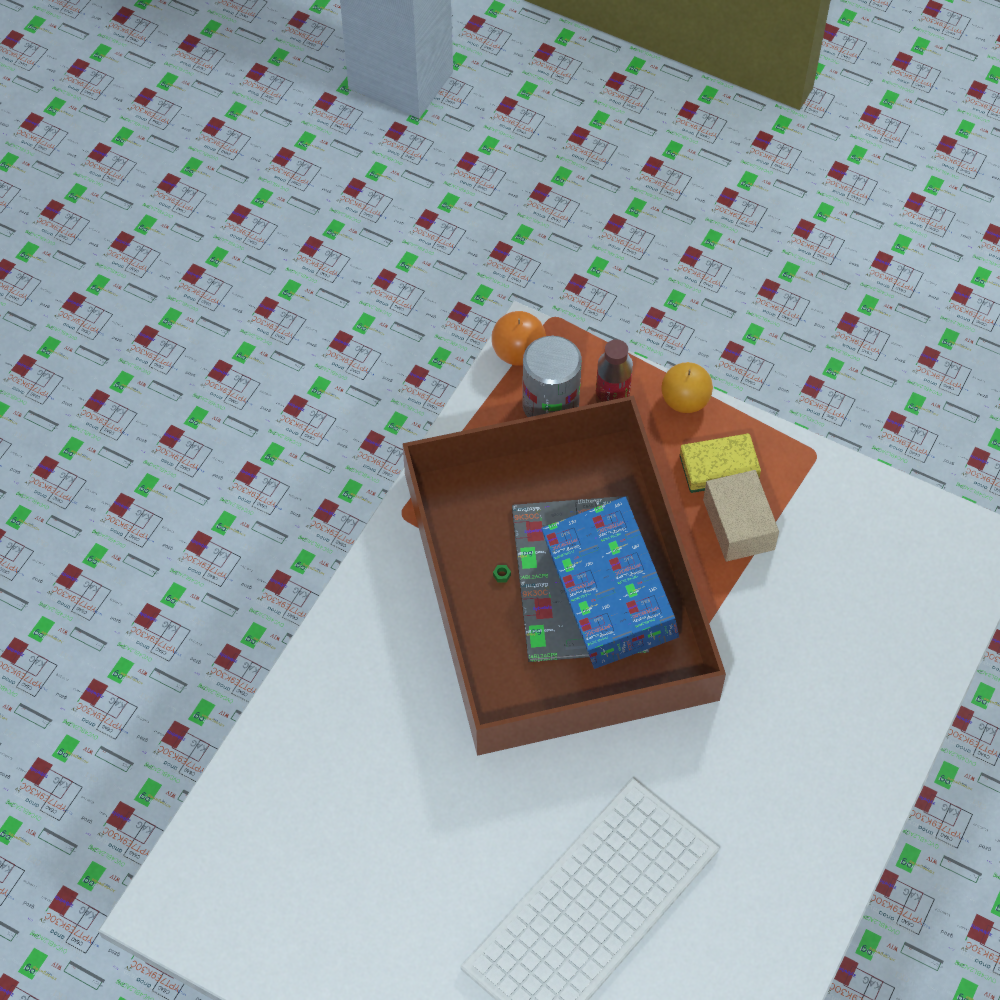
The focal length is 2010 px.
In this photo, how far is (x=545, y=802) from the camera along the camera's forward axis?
7.706 feet

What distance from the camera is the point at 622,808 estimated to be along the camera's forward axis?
2.33 meters

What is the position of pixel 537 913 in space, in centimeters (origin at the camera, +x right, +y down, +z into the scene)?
(4.2, 46.7, 226.7)

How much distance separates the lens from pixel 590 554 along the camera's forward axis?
95.25 inches

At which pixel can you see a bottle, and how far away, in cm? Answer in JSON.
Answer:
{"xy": [614, 372], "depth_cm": 254.8}

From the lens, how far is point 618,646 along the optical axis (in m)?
2.39

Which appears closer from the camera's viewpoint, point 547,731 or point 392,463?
point 547,731

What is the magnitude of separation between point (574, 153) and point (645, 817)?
1981 millimetres

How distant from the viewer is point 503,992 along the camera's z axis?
7.286 feet

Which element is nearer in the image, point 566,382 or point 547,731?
point 547,731

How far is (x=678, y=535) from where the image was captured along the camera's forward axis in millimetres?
2442

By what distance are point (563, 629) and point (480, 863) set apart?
310 millimetres

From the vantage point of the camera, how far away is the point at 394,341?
3.77 metres

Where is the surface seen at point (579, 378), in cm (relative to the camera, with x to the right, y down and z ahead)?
(10.1, -15.4, 254.7)

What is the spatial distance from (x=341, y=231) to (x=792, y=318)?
2.903 feet

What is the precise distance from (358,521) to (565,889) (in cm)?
139.6

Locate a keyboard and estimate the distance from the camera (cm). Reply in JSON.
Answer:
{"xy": [593, 903], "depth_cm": 227.3}

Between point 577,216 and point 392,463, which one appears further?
point 577,216

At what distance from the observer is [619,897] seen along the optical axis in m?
2.28
